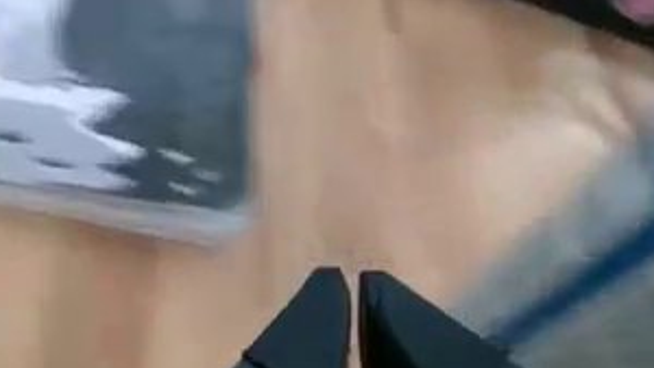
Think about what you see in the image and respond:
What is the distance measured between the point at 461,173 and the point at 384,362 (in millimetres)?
246

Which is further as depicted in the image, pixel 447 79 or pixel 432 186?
pixel 447 79

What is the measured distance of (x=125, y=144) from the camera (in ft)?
0.805

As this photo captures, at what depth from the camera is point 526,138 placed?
14.21 inches

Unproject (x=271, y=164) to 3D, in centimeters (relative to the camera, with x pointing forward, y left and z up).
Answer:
(27.9, 2.2, 0.8)

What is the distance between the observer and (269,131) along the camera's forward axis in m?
0.288

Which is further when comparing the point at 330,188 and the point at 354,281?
the point at 330,188

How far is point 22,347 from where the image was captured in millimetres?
196

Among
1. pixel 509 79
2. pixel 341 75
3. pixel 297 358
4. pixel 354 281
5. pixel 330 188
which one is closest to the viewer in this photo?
pixel 297 358

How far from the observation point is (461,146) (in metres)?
0.335

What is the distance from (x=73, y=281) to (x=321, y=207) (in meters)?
0.099

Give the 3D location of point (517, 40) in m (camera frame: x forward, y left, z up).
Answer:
(0.418, -0.111, 0.084)

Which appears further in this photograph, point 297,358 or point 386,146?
point 386,146

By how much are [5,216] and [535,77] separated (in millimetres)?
292

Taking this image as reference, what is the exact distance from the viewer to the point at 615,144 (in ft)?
1.281

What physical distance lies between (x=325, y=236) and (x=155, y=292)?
0.071 meters

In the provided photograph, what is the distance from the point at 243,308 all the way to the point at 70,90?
10.0cm

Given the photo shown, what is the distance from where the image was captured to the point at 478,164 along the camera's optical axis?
33.2 centimetres

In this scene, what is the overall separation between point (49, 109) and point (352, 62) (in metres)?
0.150

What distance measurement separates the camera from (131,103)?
259mm

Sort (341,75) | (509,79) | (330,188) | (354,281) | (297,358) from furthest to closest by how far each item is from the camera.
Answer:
(509,79) > (341,75) > (330,188) > (354,281) > (297,358)

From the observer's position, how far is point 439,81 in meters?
0.359

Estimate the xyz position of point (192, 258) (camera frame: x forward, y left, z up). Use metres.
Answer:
(0.238, 0.046, -0.025)
